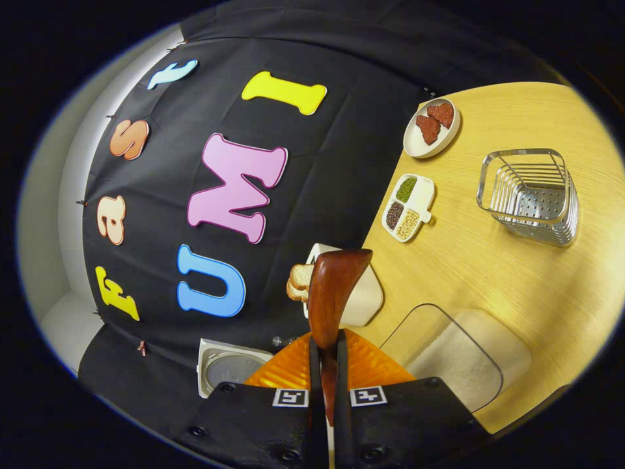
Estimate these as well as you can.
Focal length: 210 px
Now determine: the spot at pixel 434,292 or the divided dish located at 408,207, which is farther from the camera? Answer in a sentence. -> Checking the spot at pixel 434,292 against the divided dish located at 408,207, the farther from the camera turns out to be the divided dish located at 408,207.
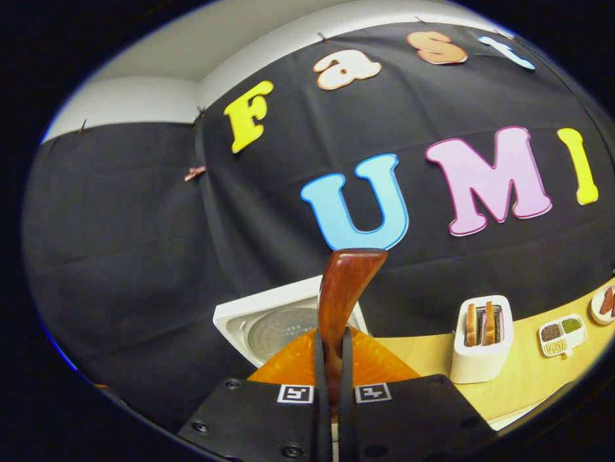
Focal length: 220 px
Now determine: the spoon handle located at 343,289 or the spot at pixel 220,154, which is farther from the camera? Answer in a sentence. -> Checking the spoon handle located at 343,289 against the spot at pixel 220,154, the farther from the camera turns out to be the spot at pixel 220,154.
